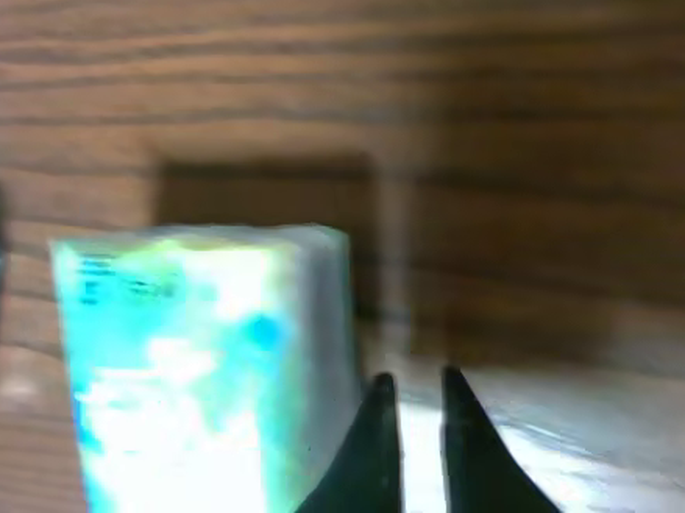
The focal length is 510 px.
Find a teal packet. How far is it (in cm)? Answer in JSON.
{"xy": [208, 312], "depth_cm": 8.3}
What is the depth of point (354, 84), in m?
0.103
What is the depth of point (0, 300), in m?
0.134
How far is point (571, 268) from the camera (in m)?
0.098
